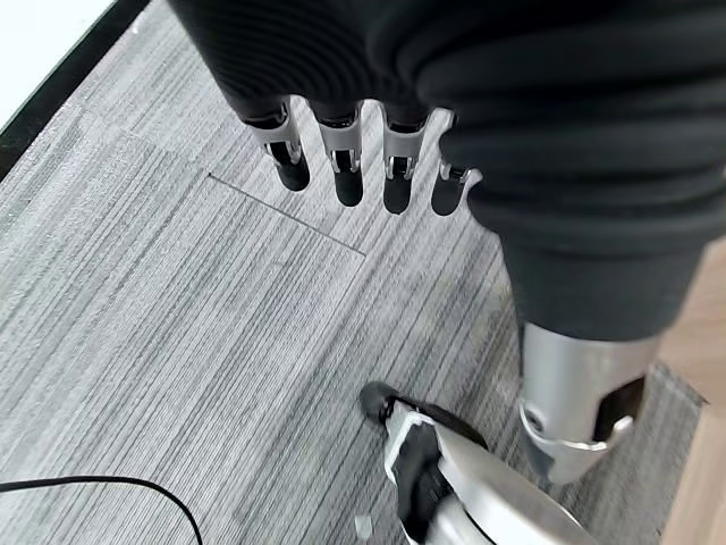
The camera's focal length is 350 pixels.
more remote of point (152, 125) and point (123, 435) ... point (152, 125)
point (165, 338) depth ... 0.495 meters
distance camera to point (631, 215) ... 0.043 meters
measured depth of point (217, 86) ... 0.594 meters
